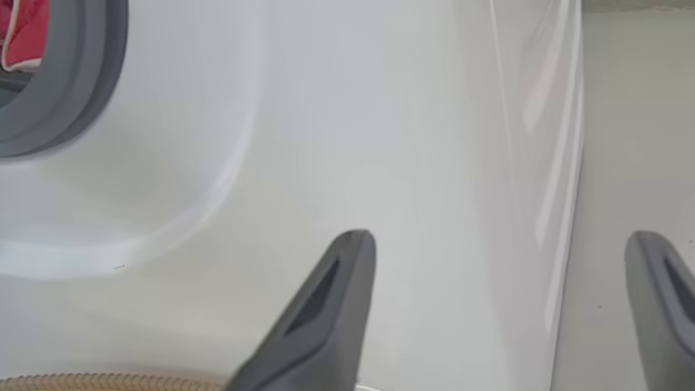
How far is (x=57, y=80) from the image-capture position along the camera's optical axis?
33.1 cm

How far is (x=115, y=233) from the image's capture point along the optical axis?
16.00 inches

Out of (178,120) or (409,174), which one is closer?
(409,174)

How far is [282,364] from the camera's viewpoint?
3.11 inches

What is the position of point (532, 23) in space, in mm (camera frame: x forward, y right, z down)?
(350, 105, -100)

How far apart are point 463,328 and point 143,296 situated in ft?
0.658

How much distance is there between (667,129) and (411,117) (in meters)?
0.608

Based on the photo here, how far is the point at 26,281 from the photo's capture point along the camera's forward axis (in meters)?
0.447

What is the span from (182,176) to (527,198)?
0.184m

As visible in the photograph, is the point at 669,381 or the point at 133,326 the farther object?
the point at 133,326

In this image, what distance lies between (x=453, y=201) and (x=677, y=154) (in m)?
0.539

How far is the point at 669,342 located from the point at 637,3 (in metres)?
1.040

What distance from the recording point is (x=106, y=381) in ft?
1.541

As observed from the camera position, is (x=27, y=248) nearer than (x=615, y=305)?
Yes

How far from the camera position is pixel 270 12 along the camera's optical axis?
242 millimetres

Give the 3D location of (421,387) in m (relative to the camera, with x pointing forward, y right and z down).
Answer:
(0.390, 0.045, 0.120)

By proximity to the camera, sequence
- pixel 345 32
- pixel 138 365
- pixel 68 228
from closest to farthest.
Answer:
pixel 345 32 < pixel 68 228 < pixel 138 365

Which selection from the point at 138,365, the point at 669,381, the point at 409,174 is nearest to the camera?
the point at 669,381

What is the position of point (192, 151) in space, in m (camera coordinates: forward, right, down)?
(0.335, -0.075, -0.022)

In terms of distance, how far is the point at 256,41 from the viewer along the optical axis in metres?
0.259

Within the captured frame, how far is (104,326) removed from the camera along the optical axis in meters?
0.459

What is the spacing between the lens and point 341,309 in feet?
0.289

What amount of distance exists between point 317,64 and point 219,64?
60 mm
